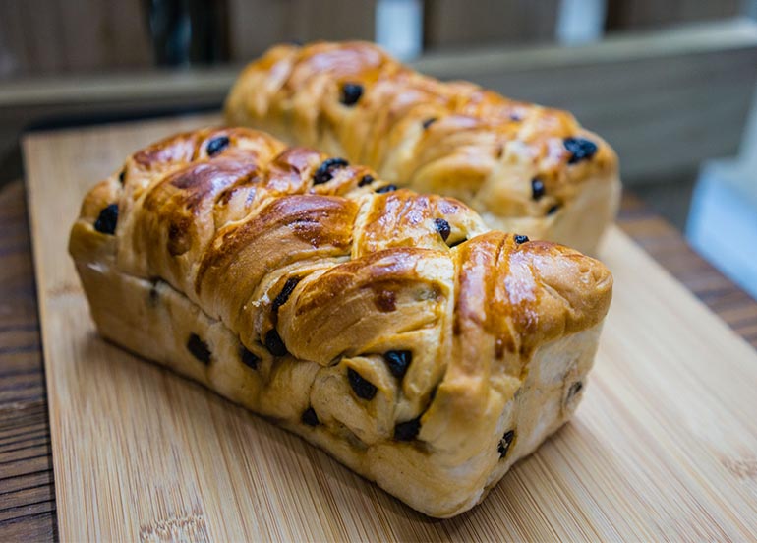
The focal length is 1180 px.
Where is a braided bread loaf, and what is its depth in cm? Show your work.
Location: (344, 306)
Opposite edges: (85, 208), (576, 400)
Size in pixels = √((576 − 85)² + (400 − 208)²) = 527 px
Physical size ≈ 18.5 cm
Depth = focal length × physical size / size in pixels = 1180 × 18.5 / 527 = 41.4 cm
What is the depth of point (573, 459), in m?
0.431
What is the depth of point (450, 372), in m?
0.377
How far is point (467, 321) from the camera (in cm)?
38.0
